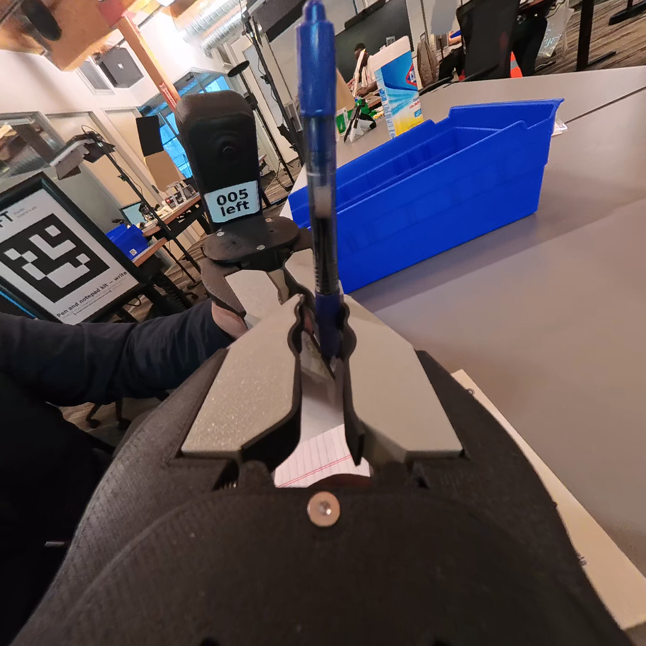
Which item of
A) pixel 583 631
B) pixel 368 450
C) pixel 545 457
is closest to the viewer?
pixel 583 631

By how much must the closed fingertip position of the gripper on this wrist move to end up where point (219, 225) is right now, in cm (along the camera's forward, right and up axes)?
(6.8, -8.4, 6.5)

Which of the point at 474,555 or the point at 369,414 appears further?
the point at 369,414

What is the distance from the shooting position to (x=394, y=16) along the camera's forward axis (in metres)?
4.751

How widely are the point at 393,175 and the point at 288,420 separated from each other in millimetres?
474

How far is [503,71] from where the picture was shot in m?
1.526

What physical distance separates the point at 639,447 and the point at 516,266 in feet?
0.565

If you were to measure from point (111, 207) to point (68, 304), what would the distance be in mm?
4345

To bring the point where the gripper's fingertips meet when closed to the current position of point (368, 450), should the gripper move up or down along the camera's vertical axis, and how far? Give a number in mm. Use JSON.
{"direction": "down", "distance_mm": 48}

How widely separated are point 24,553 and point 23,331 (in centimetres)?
24.4

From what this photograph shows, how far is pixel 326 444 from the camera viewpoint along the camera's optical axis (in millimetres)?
207

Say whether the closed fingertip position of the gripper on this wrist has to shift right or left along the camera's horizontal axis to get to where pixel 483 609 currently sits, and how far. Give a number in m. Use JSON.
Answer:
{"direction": "right", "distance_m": 0.024}

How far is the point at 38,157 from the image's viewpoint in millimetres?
3576

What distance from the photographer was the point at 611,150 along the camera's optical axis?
13.02 inches

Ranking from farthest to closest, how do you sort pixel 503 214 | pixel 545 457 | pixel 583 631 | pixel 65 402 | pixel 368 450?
pixel 65 402
pixel 503 214
pixel 545 457
pixel 368 450
pixel 583 631

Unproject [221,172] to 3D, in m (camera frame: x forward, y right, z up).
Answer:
(0.183, -0.068, 0.101)

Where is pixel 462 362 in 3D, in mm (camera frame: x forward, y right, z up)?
(212, 109, -31)

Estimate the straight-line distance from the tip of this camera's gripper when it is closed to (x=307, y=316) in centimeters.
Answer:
1.4

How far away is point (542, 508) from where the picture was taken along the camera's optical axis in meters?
0.054

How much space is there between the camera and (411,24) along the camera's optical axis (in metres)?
4.917

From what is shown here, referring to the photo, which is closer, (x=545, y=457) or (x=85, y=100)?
(x=545, y=457)

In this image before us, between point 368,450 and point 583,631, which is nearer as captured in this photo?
point 583,631

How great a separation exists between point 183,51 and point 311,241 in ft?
22.746

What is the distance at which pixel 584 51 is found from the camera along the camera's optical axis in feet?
8.923

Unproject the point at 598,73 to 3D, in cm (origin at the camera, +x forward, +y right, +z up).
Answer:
(52.5, 53.4, 48.3)

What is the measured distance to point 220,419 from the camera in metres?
0.071

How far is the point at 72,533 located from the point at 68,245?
63.5 cm
